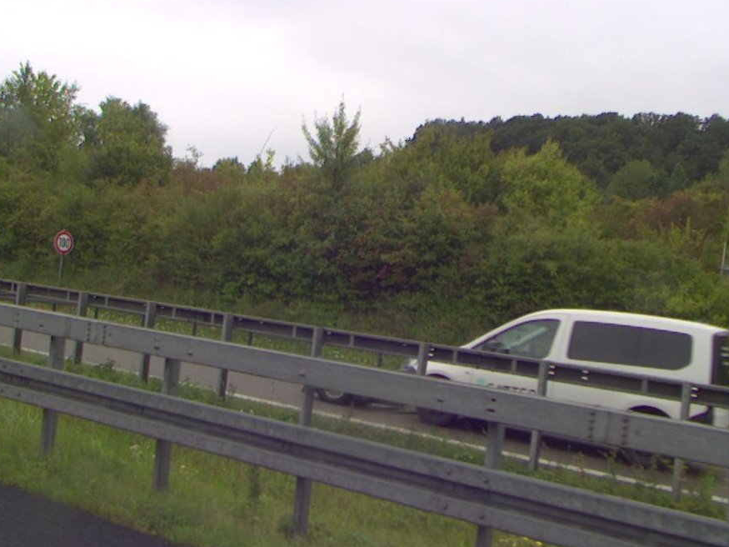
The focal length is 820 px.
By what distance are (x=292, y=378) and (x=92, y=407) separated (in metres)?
1.69

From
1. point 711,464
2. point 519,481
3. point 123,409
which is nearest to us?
point 711,464

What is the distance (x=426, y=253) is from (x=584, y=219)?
19.1ft

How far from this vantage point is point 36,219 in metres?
33.1

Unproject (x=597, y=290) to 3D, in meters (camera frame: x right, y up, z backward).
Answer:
(6.09, -0.44, -21.72)

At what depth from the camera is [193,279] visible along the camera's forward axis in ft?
94.4

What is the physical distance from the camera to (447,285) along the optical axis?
2370 centimetres

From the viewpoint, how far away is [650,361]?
9836mm

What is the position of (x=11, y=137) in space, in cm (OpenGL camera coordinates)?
(-1726, 640, -4001)

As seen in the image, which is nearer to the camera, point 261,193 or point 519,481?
point 519,481

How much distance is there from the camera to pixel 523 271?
73.6ft

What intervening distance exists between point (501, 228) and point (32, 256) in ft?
66.9

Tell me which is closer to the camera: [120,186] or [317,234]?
[317,234]

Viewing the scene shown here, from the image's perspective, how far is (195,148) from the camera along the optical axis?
4344cm

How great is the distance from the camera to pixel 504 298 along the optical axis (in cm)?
2278

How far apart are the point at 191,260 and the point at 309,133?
5.92 m

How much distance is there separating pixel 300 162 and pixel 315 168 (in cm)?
166

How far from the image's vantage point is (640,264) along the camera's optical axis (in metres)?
21.7

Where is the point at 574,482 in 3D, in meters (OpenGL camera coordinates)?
(2.05, -1.97, -8.02)

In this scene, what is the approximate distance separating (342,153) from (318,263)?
364cm

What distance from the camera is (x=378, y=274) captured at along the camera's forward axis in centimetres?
2601

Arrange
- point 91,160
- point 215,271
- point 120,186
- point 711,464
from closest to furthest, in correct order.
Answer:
point 711,464 → point 215,271 → point 120,186 → point 91,160

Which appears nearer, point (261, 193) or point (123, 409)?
point (123, 409)
